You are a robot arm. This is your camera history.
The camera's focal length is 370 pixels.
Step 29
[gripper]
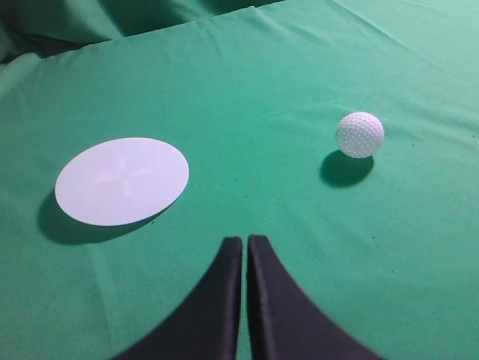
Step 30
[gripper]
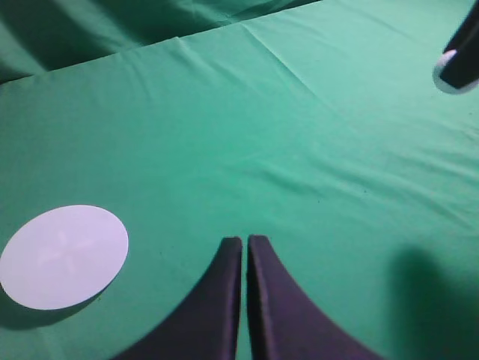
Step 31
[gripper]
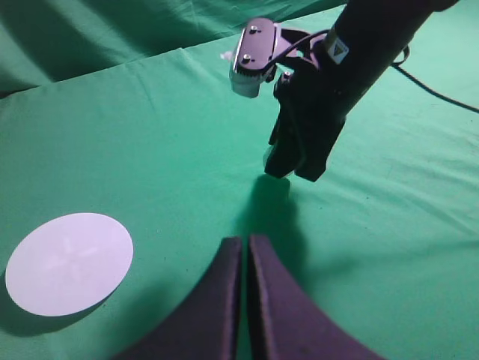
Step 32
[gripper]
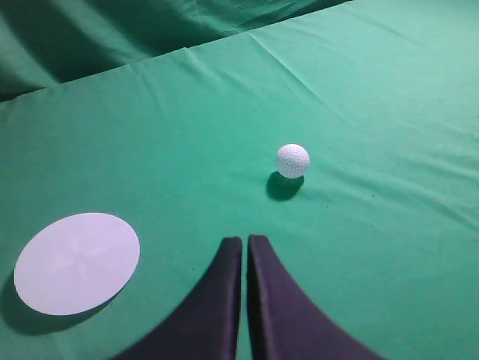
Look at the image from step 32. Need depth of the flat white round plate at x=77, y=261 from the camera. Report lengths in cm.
38.1

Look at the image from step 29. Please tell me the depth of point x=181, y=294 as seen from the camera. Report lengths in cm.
25.3

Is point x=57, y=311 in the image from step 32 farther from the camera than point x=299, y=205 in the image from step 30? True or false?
false

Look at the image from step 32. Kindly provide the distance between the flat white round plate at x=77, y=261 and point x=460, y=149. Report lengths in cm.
45.4

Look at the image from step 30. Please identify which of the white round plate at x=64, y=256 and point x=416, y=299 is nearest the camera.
point x=416, y=299

